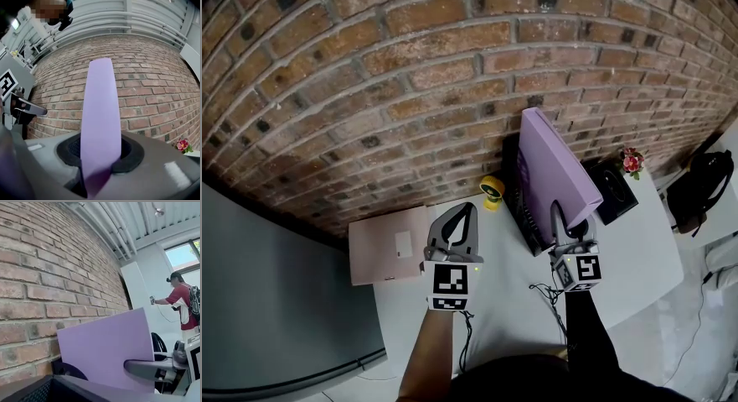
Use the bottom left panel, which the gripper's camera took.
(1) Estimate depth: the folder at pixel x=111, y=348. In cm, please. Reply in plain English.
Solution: Measured from the camera, the folder at pixel x=111, y=348 is 23.0cm away.
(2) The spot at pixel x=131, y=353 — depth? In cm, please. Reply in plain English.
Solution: The scene depth at the spot at pixel x=131, y=353 is 22.0cm.
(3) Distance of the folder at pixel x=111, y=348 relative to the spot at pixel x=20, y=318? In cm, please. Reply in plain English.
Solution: The straight-line distance between the spot at pixel x=20, y=318 and the folder at pixel x=111, y=348 is 23.5cm.
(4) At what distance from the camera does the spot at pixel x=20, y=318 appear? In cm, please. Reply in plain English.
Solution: The distance from the camera to the spot at pixel x=20, y=318 is 20.3cm.
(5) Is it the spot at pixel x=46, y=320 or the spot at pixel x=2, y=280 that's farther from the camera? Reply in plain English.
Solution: Of the spot at pixel x=46, y=320 and the spot at pixel x=2, y=280, the one with the larger depth is the spot at pixel x=46, y=320.
